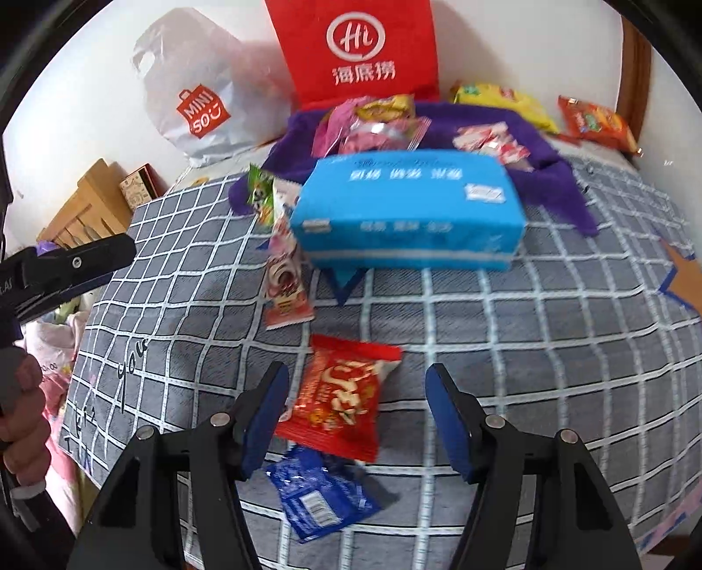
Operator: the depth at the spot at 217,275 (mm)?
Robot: 232mm
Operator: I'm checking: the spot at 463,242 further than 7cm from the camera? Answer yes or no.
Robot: Yes
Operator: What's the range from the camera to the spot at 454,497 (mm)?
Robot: 113mm
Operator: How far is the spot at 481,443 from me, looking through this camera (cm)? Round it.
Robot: 6cm
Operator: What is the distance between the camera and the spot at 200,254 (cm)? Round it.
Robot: 26cm
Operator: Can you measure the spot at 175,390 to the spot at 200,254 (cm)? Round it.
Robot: 15cm
